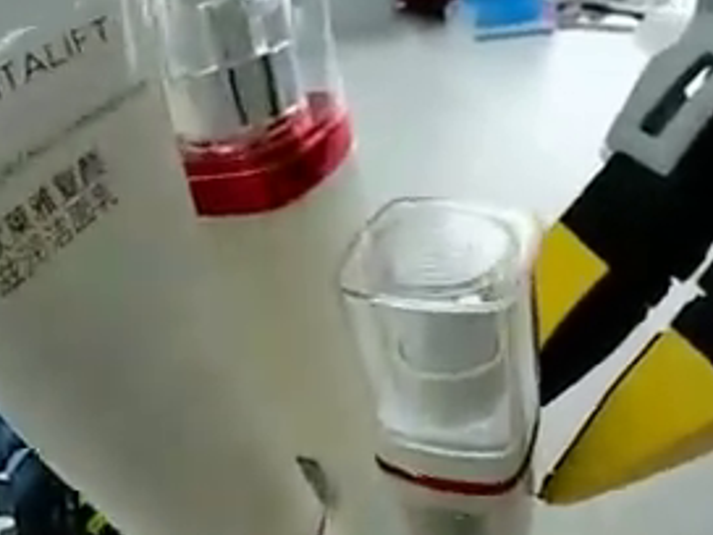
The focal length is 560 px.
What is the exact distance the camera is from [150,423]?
8.4 cm

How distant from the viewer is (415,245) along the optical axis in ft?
0.27

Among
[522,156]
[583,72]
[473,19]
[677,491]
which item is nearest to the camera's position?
[677,491]

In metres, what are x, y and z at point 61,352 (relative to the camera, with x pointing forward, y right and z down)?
(0.070, -0.042, 0.010)

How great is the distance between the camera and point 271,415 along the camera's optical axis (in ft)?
0.38

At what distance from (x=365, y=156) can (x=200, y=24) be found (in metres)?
0.33

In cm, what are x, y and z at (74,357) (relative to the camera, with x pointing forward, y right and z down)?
(7.2, -4.1, 1.1)

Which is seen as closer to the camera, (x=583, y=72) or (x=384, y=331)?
(x=384, y=331)

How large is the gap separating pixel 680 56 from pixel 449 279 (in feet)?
0.28

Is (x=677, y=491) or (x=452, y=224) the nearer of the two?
(x=452, y=224)

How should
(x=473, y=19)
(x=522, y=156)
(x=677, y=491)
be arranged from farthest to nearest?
1. (x=473, y=19)
2. (x=522, y=156)
3. (x=677, y=491)

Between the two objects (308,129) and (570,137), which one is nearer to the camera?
(308,129)

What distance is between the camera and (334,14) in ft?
2.87

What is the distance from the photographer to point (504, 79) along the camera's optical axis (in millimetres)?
545

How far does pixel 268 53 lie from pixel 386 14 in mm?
900

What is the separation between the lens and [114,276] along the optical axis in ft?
0.25

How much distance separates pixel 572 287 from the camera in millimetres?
111

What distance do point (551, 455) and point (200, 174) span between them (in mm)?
150

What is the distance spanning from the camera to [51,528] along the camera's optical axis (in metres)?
0.19

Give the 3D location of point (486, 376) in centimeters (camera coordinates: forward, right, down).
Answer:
(7.9, 1.9, 1.6)

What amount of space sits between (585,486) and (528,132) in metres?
0.36

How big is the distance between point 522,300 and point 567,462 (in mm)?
47

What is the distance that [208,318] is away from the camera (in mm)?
96
